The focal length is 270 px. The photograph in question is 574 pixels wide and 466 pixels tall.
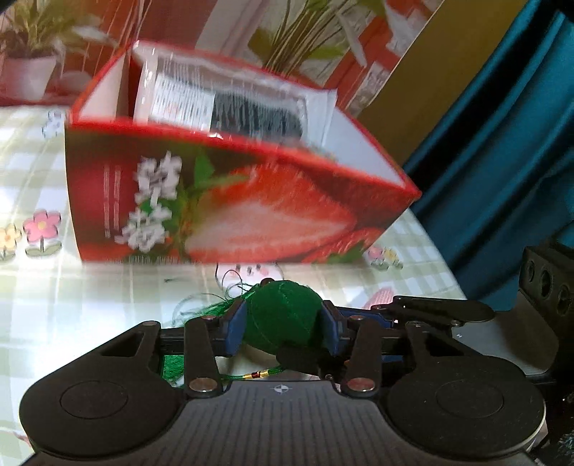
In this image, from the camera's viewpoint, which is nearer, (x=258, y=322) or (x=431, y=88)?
(x=258, y=322)

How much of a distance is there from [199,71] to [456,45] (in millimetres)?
614

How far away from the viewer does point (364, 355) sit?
0.07 meters

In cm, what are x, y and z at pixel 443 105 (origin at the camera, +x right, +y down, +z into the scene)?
(44.2, -36.9, 56.0)

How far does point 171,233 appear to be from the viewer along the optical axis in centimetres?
17.8

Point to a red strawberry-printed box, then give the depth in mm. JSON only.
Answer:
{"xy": [233, 201], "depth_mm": 173}

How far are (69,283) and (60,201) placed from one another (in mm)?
88

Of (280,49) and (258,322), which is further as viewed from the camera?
(280,49)

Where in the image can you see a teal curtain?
(502, 142)

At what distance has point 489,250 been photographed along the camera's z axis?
17.32 inches

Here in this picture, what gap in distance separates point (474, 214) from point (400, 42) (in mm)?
387

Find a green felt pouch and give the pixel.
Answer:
(287, 312)

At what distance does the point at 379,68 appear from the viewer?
0.44 meters

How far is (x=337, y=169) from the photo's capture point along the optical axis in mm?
177

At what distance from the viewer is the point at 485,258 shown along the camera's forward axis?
448mm

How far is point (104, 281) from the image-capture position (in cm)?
17.0

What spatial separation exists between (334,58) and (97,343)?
1.848 ft

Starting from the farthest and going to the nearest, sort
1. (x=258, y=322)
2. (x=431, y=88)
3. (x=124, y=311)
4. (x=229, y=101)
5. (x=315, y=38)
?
1. (x=431, y=88)
2. (x=315, y=38)
3. (x=229, y=101)
4. (x=124, y=311)
5. (x=258, y=322)

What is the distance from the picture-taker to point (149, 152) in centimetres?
12.2

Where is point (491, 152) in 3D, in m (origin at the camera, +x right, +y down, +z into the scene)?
(0.439, -0.185, 0.407)
